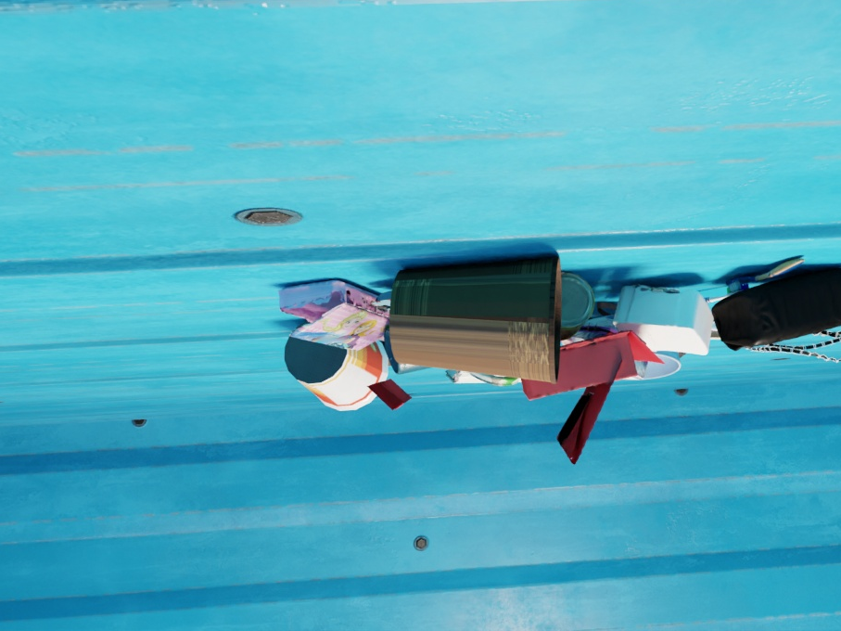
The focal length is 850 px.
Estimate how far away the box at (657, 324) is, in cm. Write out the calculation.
Edge pixels: (614, 315), (713, 323)
Real size across the view ~ 12.5 cm
Size in pixels = sqrt((713 - 614)**2 + (323 - 315)**2) = 99 px
Distance = focal length * real size / size in pixels = 850 * 12.5 / 99 = 107.3 cm
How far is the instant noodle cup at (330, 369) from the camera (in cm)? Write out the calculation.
Edge pixels: (284, 363), (388, 363)
Real size across the view ~ 14.9 cm
Size in pixels = 388 - 284 = 104 px
Distance = focal length * real size / size in pixels = 850 * 14.9 / 104 = 121.8 cm
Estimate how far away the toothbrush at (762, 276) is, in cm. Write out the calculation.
Edge pixels: (726, 289), (804, 258)
Real size across the view ~ 10.0 cm
Size in pixels = sqrt((804 - 726)**2 + (289 - 258)**2) = 84 px
Distance = focal length * real size / size in pixels = 850 * 10.0 / 84 = 101.2 cm
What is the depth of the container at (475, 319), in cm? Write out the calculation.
Edge pixels: (389, 319), (560, 319)
Real size across the view ~ 18.0 cm
Size in pixels = 560 - 389 = 171 px
Distance = focal length * real size / size in pixels = 850 * 18.0 / 171 = 89.5 cm
